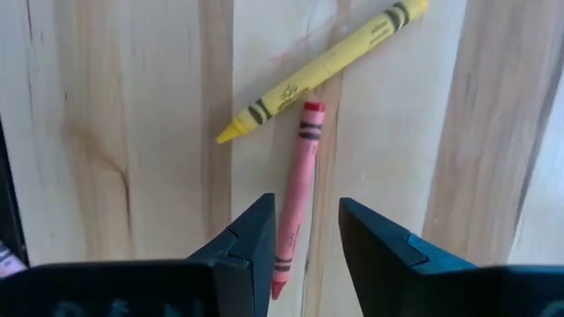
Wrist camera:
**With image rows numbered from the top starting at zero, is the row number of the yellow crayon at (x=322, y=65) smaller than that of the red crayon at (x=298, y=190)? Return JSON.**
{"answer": "yes"}

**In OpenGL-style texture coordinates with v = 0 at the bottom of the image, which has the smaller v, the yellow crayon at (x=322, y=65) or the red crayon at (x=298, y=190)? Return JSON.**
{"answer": "the red crayon"}

